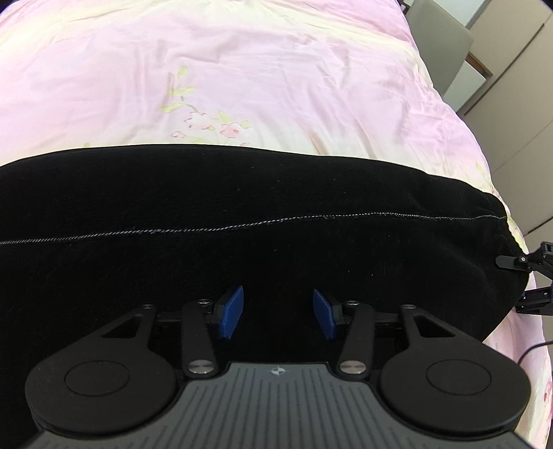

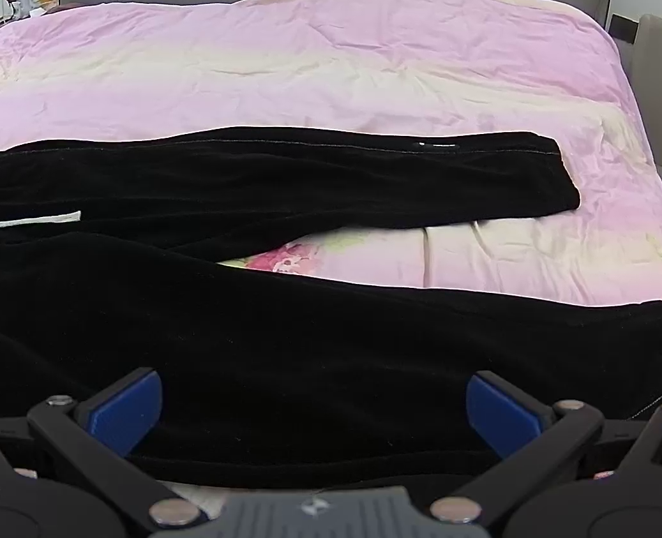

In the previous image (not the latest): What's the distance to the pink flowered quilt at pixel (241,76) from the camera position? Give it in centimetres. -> About 25.3 centimeters from the camera.
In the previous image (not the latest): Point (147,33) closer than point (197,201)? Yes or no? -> No.
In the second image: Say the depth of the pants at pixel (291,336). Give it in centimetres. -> I'd estimate 39.8 centimeters.
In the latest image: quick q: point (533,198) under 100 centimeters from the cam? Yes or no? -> Yes.
